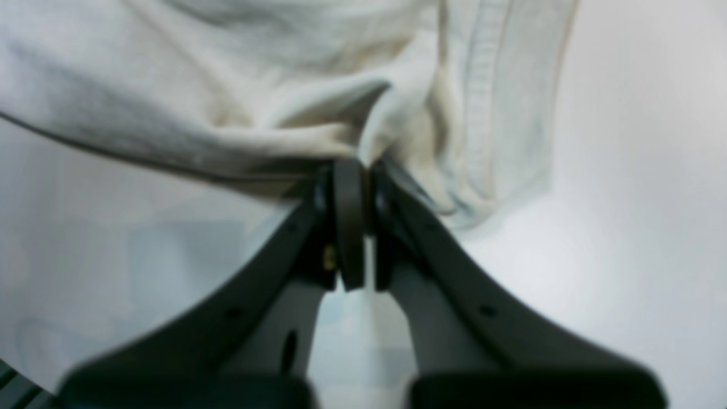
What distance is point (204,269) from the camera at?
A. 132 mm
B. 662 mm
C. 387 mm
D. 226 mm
A
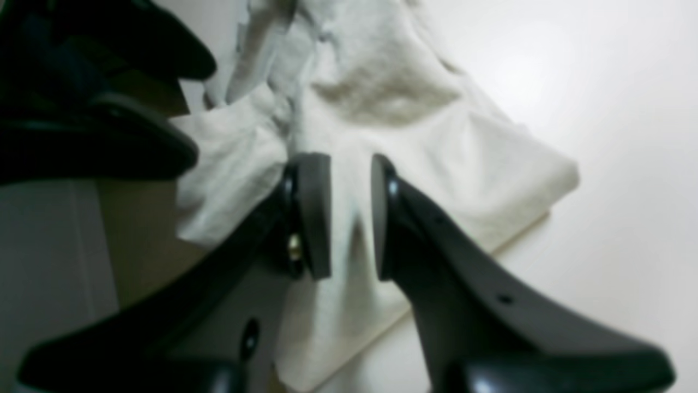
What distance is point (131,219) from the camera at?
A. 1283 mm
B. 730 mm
A
